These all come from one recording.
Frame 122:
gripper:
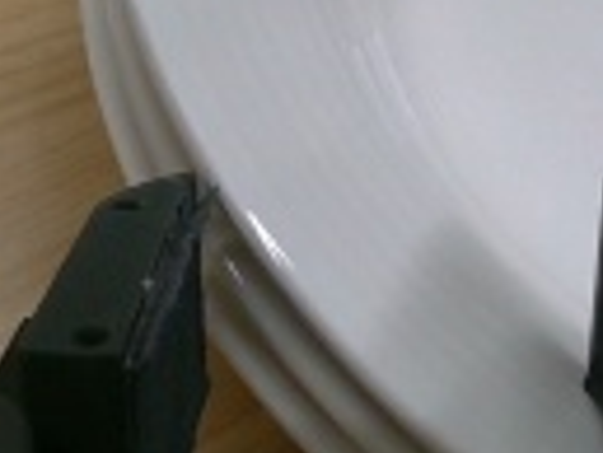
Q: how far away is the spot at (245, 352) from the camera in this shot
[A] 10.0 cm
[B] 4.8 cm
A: A
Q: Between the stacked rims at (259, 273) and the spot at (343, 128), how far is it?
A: 2.0 cm.
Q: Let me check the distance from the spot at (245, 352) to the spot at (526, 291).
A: 3.0 cm.
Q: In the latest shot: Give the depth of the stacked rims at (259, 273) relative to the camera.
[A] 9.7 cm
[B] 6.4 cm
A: A
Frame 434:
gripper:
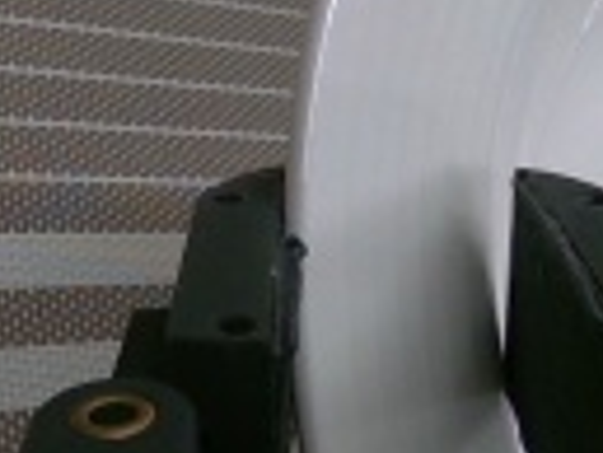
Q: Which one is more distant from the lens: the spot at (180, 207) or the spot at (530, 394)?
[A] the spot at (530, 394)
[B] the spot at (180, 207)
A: B
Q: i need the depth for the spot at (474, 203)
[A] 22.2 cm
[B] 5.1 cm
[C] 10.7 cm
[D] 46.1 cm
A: C
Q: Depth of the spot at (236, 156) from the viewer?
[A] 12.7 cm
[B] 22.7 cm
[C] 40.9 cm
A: B
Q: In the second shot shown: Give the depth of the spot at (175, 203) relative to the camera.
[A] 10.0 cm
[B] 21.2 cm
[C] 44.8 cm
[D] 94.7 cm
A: B
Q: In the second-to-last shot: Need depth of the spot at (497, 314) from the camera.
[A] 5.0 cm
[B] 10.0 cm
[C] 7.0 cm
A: B
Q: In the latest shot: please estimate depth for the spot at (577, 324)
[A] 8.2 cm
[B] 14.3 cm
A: A
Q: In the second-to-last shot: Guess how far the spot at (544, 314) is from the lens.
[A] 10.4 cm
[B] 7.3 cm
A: A
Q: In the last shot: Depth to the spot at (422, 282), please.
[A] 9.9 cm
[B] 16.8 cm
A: A
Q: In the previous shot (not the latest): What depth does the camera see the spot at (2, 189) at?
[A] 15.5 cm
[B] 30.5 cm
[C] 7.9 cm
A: A
